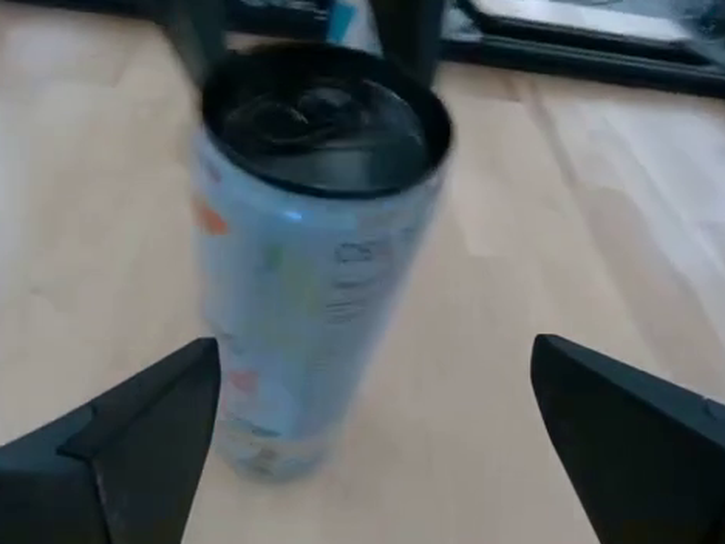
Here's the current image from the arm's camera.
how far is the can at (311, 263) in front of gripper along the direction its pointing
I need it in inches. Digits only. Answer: 0.5
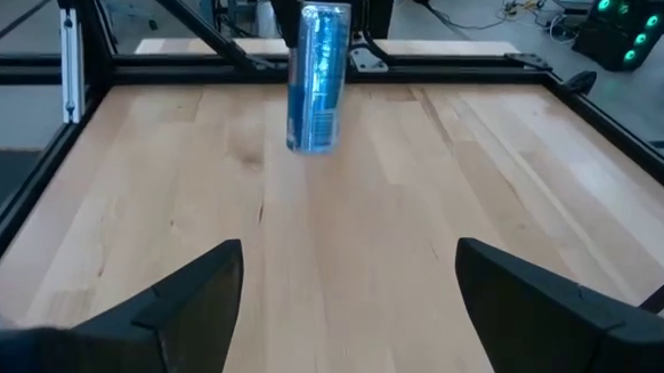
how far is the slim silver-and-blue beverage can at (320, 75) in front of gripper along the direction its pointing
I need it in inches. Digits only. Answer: 10.1
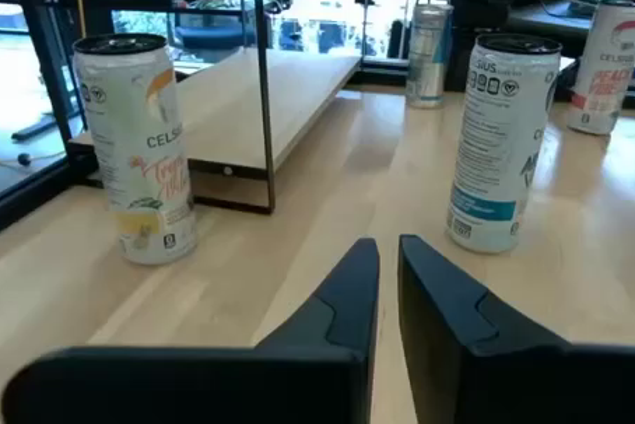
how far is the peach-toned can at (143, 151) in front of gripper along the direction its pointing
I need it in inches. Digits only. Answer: 6.9
